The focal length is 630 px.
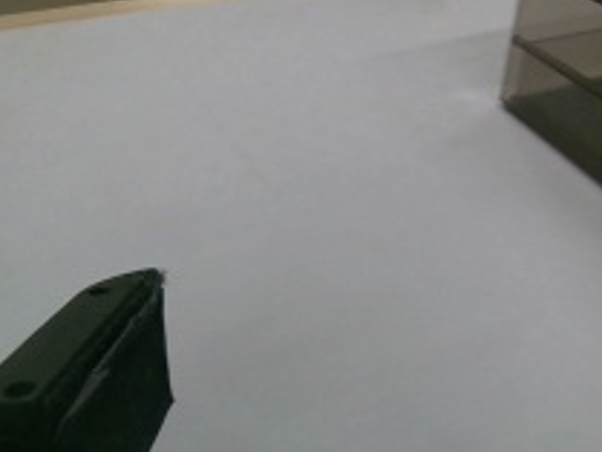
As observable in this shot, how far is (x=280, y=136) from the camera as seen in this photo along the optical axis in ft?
0.954

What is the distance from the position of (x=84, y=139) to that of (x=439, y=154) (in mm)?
160

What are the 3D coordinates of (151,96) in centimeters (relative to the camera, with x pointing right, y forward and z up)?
(-7.4, 32.2, 6.4)

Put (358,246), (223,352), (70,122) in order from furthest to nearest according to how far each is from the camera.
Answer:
(70,122)
(358,246)
(223,352)

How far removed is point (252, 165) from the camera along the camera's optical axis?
0.899ft

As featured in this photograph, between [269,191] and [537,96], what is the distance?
0.129 metres

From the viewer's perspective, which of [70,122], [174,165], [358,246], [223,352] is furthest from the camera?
[70,122]

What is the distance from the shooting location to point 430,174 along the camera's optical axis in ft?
0.876

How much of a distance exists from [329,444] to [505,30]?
0.972 ft

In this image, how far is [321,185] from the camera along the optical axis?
10.33 inches

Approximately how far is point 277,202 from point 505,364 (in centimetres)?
11.0

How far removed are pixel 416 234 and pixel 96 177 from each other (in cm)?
13.6

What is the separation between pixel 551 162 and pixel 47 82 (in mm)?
253

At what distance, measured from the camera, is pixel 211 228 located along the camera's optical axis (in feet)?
0.796

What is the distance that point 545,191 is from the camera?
25.6 centimetres

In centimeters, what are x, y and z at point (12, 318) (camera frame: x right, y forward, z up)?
(-9.5, 21.1, -3.1)

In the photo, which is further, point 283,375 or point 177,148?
point 177,148

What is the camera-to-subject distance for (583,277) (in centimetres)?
21.8

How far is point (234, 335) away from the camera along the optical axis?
7.97 inches

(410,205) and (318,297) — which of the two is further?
(410,205)

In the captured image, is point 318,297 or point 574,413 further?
point 318,297

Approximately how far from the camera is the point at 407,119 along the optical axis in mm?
301

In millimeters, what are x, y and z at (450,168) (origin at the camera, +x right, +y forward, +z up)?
(65, 270, 25)
